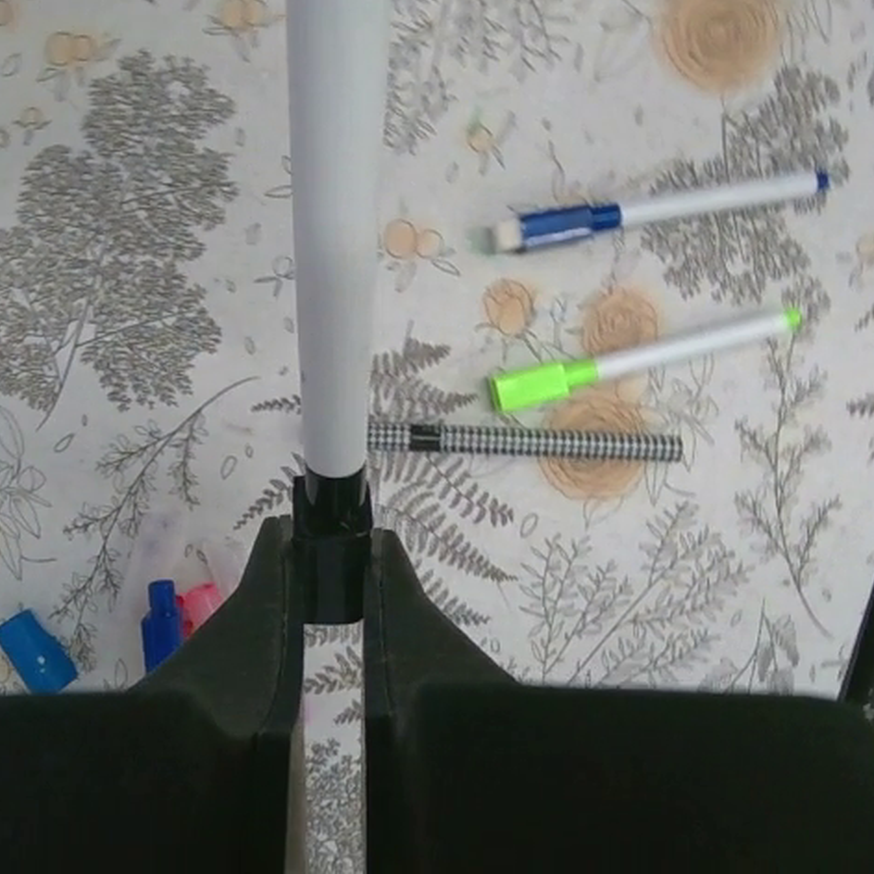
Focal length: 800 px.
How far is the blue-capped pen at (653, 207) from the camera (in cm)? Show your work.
Physical size ≈ 11.3 cm
Opposite edges: (493, 238), (826, 174)
Apparent size = sqrt((826 - 493)^2 + (238 - 174)^2) = 339 px
Distance from the camera = focal length * physical size / apparent size = 800 * 11.3 / 339 = 26.7 cm
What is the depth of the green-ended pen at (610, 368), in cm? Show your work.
Physical size ≈ 10.8 cm
Opposite edges: (492, 396), (799, 325)
Apparent size = sqrt((799 - 492)^2 + (396 - 325)^2) = 315 px
Distance from the camera = focal length * physical size / apparent size = 800 * 10.8 / 315 = 27.4 cm
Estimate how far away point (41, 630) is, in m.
0.285
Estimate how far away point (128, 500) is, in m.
0.285
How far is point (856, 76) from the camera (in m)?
0.268
